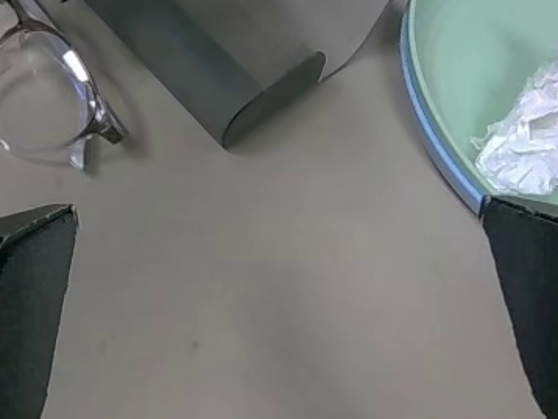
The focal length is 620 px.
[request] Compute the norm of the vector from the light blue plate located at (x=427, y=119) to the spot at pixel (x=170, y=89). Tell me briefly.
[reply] About 10.0 centimetres, straight-line.
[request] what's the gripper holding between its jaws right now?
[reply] nothing, it's empty
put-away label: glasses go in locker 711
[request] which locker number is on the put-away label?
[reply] the label says locker 711.
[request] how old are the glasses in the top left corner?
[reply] i can't tell how old the glasses are from a photo.
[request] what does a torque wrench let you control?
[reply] it lets you control how tightly you turn a bolt or nut.
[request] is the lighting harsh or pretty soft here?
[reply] it's pretty soft, with only faint, blurry shadows on the surface.
